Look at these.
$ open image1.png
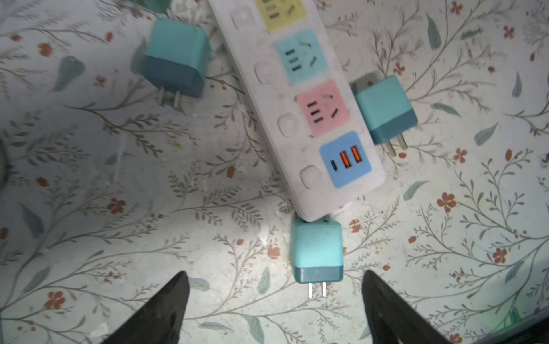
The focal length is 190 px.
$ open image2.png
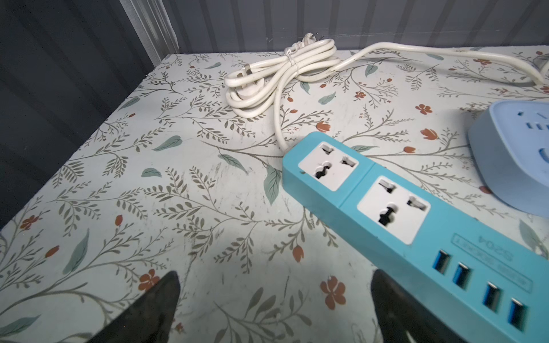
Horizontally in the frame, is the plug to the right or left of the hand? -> right
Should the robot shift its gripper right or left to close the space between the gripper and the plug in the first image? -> right
